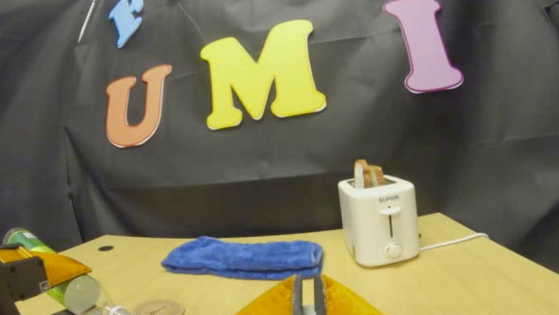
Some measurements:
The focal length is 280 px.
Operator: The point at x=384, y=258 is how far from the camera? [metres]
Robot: 0.43 m
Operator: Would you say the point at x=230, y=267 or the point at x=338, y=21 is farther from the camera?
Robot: the point at x=338, y=21
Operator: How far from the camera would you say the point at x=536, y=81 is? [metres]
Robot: 0.45 m
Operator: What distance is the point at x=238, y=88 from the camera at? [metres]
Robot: 0.78 m
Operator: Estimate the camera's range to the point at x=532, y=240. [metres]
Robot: 0.48 m
